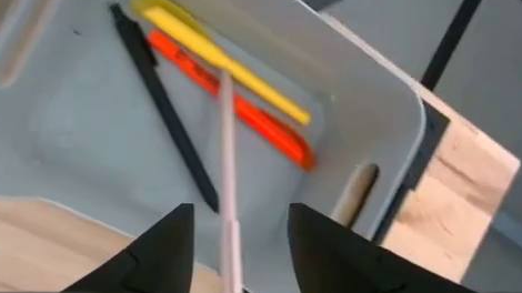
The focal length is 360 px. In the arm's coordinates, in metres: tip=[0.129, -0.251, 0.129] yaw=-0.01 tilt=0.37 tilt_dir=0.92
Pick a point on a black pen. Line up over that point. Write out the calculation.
Black pen: pixel (166, 109)
Where the gripper would land: (182, 171)
Offset right in the image ≈ -0.011 m
Offset up in the image ≈ 0.040 m
Image right, in the arm's axes = (cos(yaw), sin(yaw)) = (cos(-0.01), sin(-0.01)) = (1.000, -0.010)
Image up, in the arm's axes = (-sin(yaw), cos(yaw)) = (0.010, 1.000)
Move = offset right × image right + offset up × image up = -0.011 × (1.000, -0.010) + 0.040 × (0.010, 1.000) = (-0.011, 0.040) m
New position = tip + move = (0.129, -0.251) + (-0.011, 0.040) = (0.118, -0.211) m
Length of the move = √((-0.011)² + 0.040²) = 0.041 m
Lined up before moving (within 0.02 m)? 0.041 ≥ 0.02, so no
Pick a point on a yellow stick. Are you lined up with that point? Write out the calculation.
Yellow stick: pixel (221, 59)
Where the gripper would land: (182, 171)
Offset right in the image ≈ 0.023 m
Offset up in the image ≈ 0.072 m
Image right, in the arm's axes = (cos(yaw), sin(yaw)) = (cos(-0.01), sin(-0.01)) = (1.000, -0.010)
Image up, in the arm's axes = (-sin(yaw), cos(yaw)) = (0.010, 1.000)
Move = offset right × image right + offset up × image up = 0.023 × (1.000, -0.010) + 0.072 × (0.010, 1.000) = (0.024, 0.072) m
New position = tip + move = (0.129, -0.251) + (0.024, 0.072) = (0.153, -0.179) m
Length of the move = √(0.024² + 0.072²) = 0.076 m
Lined up (within 0.02 m)? 0.076 ≥ 0.02, so no
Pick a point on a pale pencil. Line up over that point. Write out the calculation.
Pale pencil: pixel (227, 175)
Where the gripper would land: (182, 171)
Offset right in the image ≈ 0.027 m
Offset up in the image ≈ -0.002 m
Image right, in the arm's axes = (cos(yaw), sin(yaw)) = (cos(-0.01), sin(-0.01)) = (1.000, -0.010)
Image up, in the arm's axes = (-sin(yaw), cos(yaw)) = (0.010, 1.000)
Move = offset right × image right + offset up × image up = 0.027 × (1.000, -0.010) + (-0.002) × (0.010, 1.000) = (0.027, -0.002) m
New position = tip + move = (0.129, -0.251) + (0.027, -0.002) = (0.156, -0.253) m
Length of the move = √(0.027² + (-0.002)²) = 0.027 m
Lined up before moving (within 0.02 m)? 0.027 ≥ 0.02, so no
